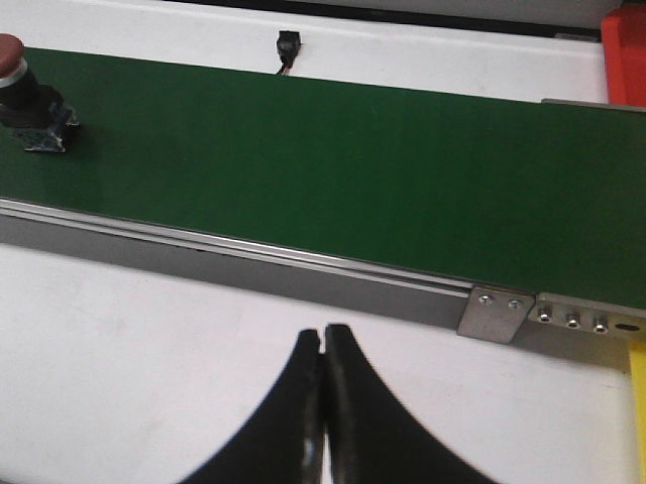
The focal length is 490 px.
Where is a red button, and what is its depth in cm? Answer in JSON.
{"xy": [12, 49], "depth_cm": 29.3}
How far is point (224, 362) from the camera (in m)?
0.332
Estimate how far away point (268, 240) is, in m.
0.299
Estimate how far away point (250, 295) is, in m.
0.357
